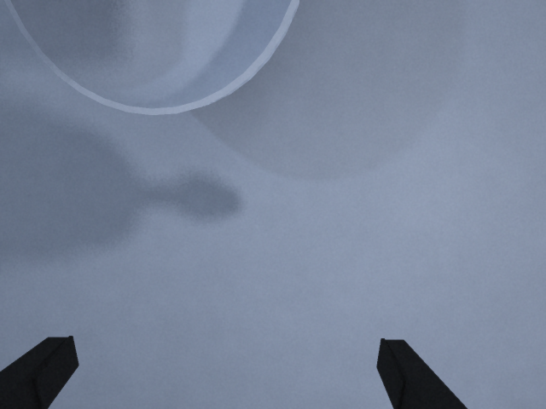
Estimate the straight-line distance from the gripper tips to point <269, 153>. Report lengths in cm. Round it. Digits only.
14
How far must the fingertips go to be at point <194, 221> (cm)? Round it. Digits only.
14
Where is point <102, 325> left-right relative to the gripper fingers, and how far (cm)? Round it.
left by 13
